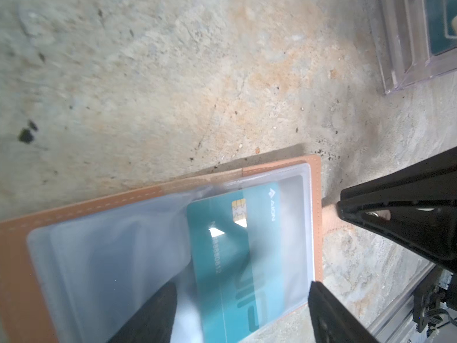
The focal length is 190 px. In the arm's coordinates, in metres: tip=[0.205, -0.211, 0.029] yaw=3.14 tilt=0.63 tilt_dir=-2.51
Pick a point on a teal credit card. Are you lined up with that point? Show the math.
Teal credit card: pixel (238, 250)
Where the gripper would land if it went straight down: (219, 268)
Error right in the image ≈ 0.012 m
Error up in the image ≈ 0.007 m
Image right, in the arm's axes = (cos(yaw), sin(yaw)) = (cos(3.14), sin(3.14)) = (-1.000, 0.002)
Image up, in the arm's axes = (-sin(yaw), cos(yaw)) = (-0.002, -1.000)
Move = error right × image right + error up × image up = 0.012 × (-1.000, 0.002) + 0.007 × (-0.002, -1.000) = (-0.012, -0.007) m
New position = tip + move = (0.205, -0.211) + (-0.012, -0.007) = (0.193, -0.218) m
Distance to move = √((-0.012)² + (-0.007)²) = 0.014 m
Lined up (within 0.02 m)? 0.014 < 0.02, so yes
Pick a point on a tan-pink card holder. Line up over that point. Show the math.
Tan-pink card holder: pixel (64, 211)
Where the gripper would land if it went straight down: (219, 268)
Error right in the image ≈ -0.067 m
Error up in the image ≈ 0.041 m
Image right, in the arm's axes = (cos(yaw), sin(yaw)) = (cos(3.14), sin(3.14)) = (-1.000, 0.002)
Image up, in the arm's axes = (-sin(yaw), cos(yaw)) = (-0.002, -1.000)
Move = error right × image right + error up × image up = -0.067 × (-1.000, 0.002) + 0.041 × (-0.002, -1.000) = (0.067, -0.041) m
New position = tip + move = (0.205, -0.211) + (0.067, -0.041) = (0.272, -0.252) m
Distance to move = √(0.067² + (-0.041)²) = 0.079 m
Lined up before the move (within 0.02 m)? 0.079 ≥ 0.02, so no
